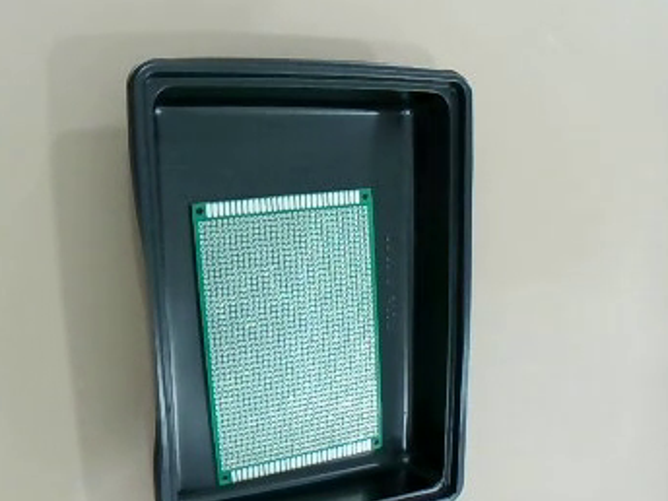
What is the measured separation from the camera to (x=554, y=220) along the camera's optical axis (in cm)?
35.7

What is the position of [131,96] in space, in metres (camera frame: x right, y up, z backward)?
(-0.067, 0.053, -0.226)

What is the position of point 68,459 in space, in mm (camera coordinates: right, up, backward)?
(-105, -82, -256)

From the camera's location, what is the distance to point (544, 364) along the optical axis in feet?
1.190

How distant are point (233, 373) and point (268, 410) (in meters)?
0.024

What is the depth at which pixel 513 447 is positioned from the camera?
1.177 feet

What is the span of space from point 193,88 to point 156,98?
0.045ft

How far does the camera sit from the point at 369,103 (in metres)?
0.296

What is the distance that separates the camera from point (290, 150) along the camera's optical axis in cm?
28.5

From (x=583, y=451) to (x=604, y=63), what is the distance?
0.729 ft

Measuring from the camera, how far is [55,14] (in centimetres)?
24.1

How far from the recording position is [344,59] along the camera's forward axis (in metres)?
0.295

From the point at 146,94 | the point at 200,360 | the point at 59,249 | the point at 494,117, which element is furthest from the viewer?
the point at 494,117

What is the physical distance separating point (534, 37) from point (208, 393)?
23.7cm

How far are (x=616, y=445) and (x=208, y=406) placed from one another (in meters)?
0.263

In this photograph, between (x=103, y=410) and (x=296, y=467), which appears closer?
(x=103, y=410)

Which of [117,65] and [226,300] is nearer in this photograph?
[117,65]

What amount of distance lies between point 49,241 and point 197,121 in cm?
7.3

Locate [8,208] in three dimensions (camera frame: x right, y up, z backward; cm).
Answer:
(-11.9, 1.7, -23.9)

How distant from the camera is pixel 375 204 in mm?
304

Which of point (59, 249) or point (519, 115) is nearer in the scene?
point (59, 249)

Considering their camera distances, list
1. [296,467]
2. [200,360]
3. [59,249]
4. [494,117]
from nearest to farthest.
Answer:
[59,249], [200,360], [296,467], [494,117]

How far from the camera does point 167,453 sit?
0.243m
